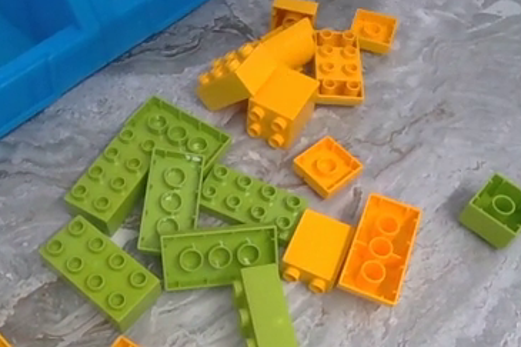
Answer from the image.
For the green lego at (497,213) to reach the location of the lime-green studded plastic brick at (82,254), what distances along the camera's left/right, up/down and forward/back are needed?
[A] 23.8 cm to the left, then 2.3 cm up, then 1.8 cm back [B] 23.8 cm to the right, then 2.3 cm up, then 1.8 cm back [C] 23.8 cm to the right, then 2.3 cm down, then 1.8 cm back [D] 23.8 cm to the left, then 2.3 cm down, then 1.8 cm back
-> [D]
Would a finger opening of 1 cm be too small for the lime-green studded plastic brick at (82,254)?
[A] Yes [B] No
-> [A]
